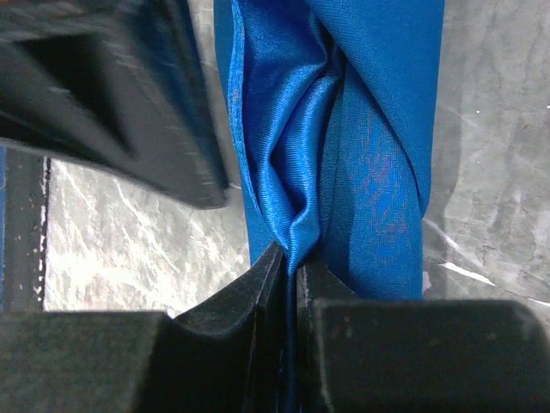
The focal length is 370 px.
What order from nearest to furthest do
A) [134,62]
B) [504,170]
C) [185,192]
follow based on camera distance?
[134,62] < [504,170] < [185,192]

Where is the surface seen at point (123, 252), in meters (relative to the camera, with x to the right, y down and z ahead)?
(-0.091, 0.028, 0.232)

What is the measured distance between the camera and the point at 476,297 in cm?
12.0

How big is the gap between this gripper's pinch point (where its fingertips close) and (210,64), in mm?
96

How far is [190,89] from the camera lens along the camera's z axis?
11.1cm

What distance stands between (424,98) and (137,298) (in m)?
0.194

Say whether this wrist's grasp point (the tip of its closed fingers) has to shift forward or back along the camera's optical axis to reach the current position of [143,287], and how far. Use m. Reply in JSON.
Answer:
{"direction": "forward", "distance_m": 0.076}

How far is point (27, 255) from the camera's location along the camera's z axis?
30.2cm

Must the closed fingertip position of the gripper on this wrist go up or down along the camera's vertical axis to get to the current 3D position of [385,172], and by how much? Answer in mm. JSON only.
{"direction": "up", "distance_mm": 29}

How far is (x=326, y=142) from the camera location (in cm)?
12.5

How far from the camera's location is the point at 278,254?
12.9 centimetres

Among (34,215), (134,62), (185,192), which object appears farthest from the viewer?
(34,215)

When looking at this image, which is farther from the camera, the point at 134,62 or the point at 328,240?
the point at 328,240

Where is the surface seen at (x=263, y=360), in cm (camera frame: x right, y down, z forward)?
(-0.2, 3.2, 7.9)

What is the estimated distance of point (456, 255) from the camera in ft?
0.402

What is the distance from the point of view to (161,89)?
9.2cm

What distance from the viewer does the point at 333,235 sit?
124mm

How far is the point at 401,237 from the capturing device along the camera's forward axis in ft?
0.392

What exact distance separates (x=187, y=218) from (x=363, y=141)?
0.110 m

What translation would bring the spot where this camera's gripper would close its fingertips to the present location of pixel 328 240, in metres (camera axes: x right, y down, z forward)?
(0.011, -0.007, -0.024)

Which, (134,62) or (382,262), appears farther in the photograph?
(382,262)

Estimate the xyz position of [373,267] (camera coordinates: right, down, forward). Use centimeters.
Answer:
(3.3, 2.0, 12.1)

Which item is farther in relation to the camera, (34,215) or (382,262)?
(34,215)

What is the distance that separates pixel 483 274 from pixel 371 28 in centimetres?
8.7

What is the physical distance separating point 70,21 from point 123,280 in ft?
0.620

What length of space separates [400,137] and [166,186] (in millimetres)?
80

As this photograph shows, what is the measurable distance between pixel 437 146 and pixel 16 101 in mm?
126
